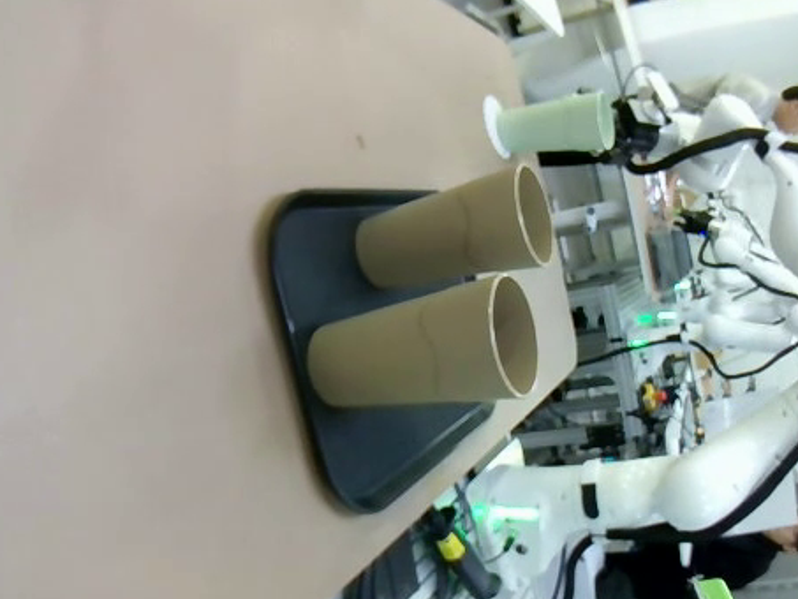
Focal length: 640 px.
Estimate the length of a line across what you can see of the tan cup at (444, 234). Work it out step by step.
True size: about 16.9 cm
Edges: (358, 253), (549, 211)
Size in pixels = sqrt((549 - 358)^2 + (253 - 211)^2) = 196 px
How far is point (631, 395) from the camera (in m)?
2.277
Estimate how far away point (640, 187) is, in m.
2.225
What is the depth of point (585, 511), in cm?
97.9
